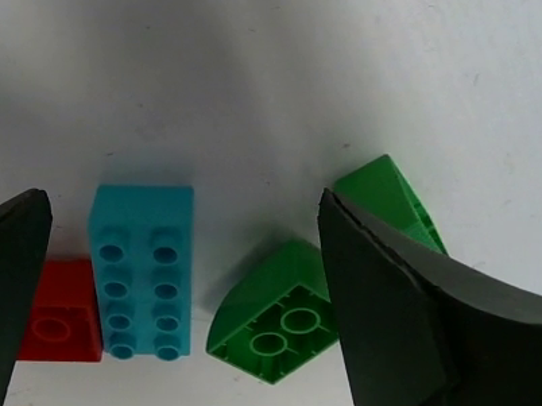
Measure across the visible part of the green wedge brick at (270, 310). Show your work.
Real span ≈ 3.7 cm
Endpoints: (245, 278), (309, 359)
Span in pixels = √((309 − 245)² + (359 − 278)²) = 103 px
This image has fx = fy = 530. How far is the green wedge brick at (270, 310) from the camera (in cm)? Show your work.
Depth = focal length × real span / span in pixels = 530 × 3.7 / 103 = 19.0 cm
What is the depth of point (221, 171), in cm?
17.1
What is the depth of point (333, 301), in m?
0.13
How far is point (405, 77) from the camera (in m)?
0.15
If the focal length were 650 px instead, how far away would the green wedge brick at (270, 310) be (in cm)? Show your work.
Depth = focal length × real span / span in pixels = 650 × 3.7 / 103 = 23.3 cm
